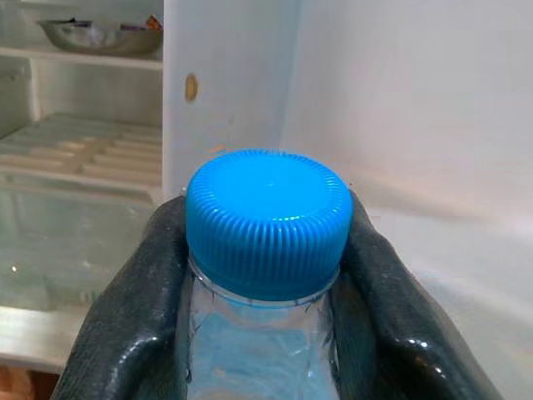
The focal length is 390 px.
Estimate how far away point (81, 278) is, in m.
0.590
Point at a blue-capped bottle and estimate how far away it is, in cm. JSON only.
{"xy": [269, 212], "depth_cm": 6.4}
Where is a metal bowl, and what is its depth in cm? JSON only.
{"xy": [76, 36], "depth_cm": 43.6}
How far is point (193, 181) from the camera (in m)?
0.075
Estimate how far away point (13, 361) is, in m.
0.557
